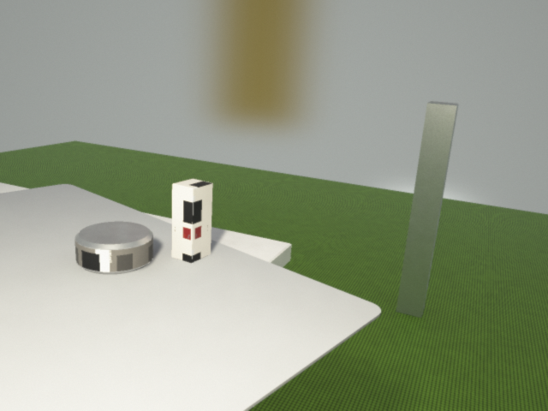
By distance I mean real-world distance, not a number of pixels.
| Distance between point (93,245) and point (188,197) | 4.5 in |
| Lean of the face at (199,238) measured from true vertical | 0° |
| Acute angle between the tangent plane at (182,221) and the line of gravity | 0° |
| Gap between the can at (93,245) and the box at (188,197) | 0.9 in |
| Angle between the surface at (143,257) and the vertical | 0° |
